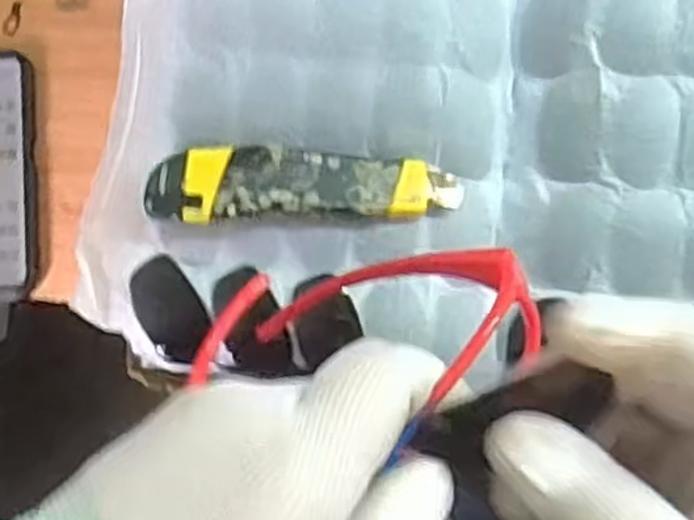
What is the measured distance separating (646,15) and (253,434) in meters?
0.34

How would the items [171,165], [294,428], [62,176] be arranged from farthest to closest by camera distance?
1. [62,176]
2. [171,165]
3. [294,428]

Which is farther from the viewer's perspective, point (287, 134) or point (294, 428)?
point (287, 134)

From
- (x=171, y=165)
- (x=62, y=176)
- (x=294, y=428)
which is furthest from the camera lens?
(x=62, y=176)

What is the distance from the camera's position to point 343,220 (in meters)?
0.43

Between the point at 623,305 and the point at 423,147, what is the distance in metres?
0.25

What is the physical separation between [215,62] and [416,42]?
0.350 feet

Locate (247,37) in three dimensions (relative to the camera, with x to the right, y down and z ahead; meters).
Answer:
(-0.053, -0.118, 0.435)

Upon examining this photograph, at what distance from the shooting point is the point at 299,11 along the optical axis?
437 millimetres

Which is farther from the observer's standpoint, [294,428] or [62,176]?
[62,176]

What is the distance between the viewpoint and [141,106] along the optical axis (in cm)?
43.4

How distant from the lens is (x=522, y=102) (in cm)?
46.9

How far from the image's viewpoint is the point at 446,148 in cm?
45.1

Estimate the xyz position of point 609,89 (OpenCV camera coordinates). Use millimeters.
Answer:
(137, -90, 444)

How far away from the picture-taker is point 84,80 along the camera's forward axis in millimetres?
554

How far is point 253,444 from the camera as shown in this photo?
200mm

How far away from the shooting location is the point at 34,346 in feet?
2.37

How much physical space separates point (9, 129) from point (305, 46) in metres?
0.22

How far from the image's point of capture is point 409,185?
0.43m

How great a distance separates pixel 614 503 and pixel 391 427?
0.06m

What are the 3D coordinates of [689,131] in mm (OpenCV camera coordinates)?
(176, -67, 441)

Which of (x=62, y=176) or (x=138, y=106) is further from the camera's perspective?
(x=62, y=176)

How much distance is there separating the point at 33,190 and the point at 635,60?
0.37 metres
